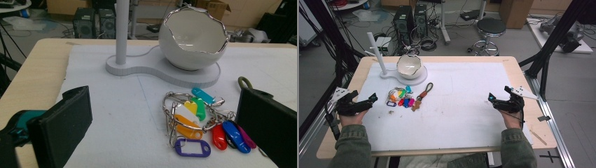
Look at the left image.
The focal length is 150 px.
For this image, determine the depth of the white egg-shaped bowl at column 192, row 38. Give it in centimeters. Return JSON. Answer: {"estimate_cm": 35.5}
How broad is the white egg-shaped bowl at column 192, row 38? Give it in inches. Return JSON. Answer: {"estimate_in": 5.1}
